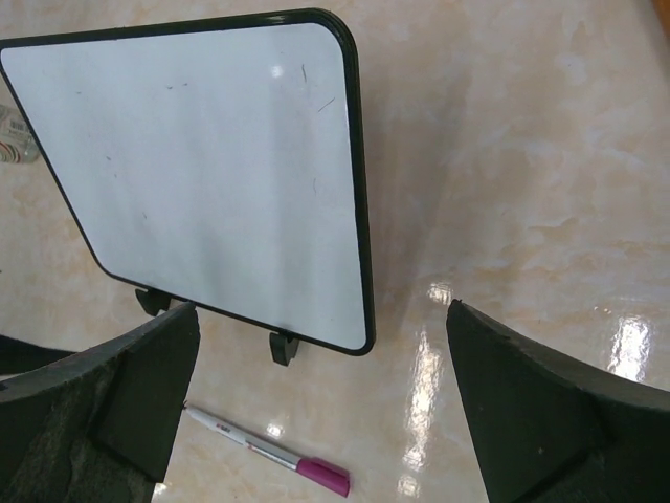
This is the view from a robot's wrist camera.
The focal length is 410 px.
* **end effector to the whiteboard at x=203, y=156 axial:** 0.13 meters.
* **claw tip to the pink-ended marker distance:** 0.21 meters.
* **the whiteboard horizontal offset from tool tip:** Left: 0.08 meters.
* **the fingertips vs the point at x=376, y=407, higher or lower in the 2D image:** Higher.
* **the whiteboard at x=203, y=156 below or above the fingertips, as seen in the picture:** Above.
